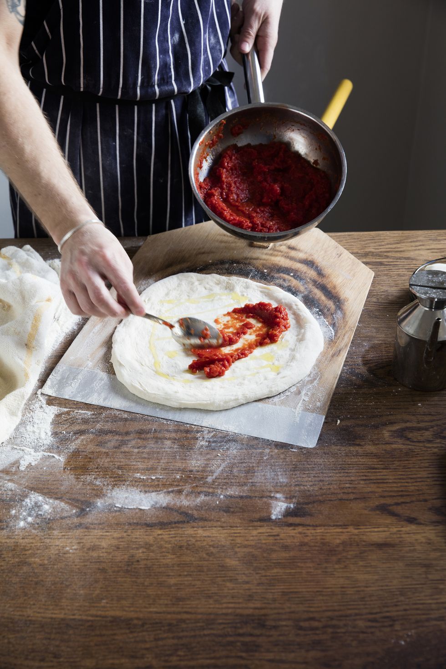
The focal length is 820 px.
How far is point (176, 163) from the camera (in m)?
1.215
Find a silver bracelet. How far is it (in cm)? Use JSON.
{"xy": [75, 230], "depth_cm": 92.9}
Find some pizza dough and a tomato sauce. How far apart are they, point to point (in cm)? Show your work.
Pizza dough: pixel (208, 303), depth ≈ 111.1 cm
Tomato sauce: pixel (265, 187), depth ≈ 113.5 cm
Difference across the image ≈ 17.9 cm
Depth difference = 113.5 - 111.1 = 2.4 cm
Straight-line distance = √(difference across the image² + depth difference²) = √(17.9² + 2.4²) = 18.1 cm
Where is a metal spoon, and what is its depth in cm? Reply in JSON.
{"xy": [191, 331], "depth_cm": 103.9}
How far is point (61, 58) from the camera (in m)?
1.077
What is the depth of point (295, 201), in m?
1.125
